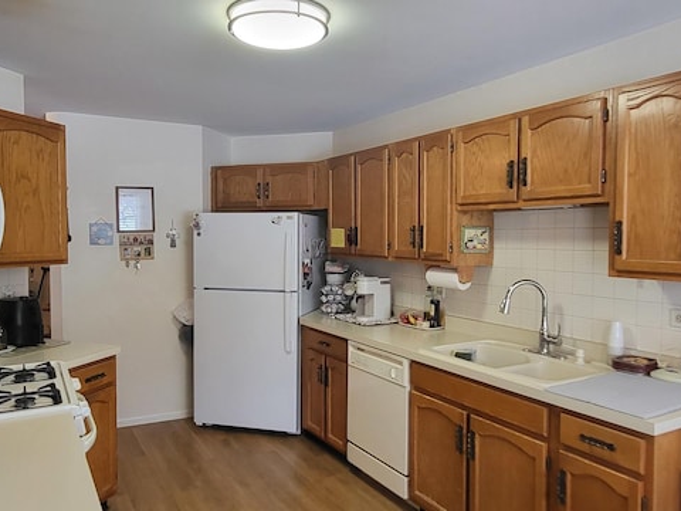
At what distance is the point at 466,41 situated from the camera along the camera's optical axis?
2.50m

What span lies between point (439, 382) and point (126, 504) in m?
1.86

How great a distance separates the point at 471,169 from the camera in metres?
2.84

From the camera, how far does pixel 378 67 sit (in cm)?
287

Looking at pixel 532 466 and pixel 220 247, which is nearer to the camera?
pixel 532 466

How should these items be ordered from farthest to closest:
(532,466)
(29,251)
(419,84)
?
(419,84)
(29,251)
(532,466)

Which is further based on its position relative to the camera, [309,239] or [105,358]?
[309,239]

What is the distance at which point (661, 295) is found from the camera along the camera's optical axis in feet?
7.65

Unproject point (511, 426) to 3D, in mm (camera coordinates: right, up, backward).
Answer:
(712, -712, -2293)

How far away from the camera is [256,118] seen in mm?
4044

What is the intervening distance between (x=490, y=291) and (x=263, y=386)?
5.83ft

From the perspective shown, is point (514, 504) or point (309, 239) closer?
point (514, 504)

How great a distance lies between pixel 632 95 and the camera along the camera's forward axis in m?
2.12

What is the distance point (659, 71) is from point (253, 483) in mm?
2979

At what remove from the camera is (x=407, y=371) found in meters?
2.89

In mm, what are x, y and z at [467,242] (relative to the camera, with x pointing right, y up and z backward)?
(698, 74, -3027)

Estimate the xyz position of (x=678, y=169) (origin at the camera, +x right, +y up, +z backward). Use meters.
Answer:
(1.22, 0.31, -1.99)

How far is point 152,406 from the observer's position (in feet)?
13.9

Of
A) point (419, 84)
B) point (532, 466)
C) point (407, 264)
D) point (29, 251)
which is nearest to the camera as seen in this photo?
point (532, 466)

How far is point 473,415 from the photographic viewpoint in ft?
8.16

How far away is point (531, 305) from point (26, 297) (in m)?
2.72

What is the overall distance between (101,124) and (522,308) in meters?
3.17

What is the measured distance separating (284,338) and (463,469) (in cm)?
170
